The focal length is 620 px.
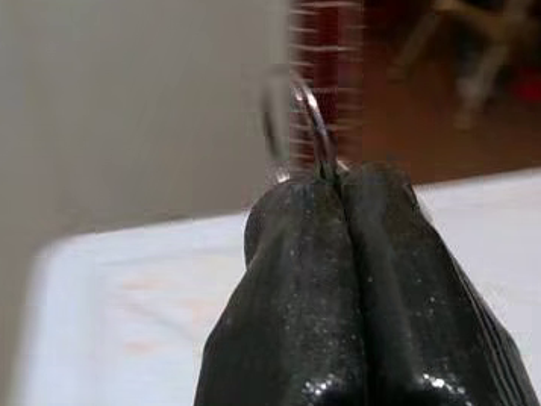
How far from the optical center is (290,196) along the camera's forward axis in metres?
0.086

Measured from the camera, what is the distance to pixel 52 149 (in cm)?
75.4

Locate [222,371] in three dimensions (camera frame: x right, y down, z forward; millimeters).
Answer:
(-5, 17, 61)

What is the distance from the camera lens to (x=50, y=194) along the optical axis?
30.45 inches

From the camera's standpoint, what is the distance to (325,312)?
0.062 metres

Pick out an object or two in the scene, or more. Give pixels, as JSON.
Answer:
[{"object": "thin metal key ring", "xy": [305, 126]}]

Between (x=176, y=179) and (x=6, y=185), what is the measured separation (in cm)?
20.9

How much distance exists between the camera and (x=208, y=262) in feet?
1.024

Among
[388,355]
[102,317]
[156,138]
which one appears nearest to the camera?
[388,355]

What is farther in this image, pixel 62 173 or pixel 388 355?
pixel 62 173

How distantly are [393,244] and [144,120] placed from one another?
703 mm

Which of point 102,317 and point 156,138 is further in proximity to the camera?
point 156,138

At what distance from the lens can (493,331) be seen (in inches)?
2.49

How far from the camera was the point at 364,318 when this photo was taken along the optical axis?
2.57 inches

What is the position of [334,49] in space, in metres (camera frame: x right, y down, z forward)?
(0.071, -0.174, 0.676)

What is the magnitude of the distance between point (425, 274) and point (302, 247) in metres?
0.014

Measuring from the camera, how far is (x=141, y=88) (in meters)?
0.730

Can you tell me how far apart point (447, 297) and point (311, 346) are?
1.5 cm
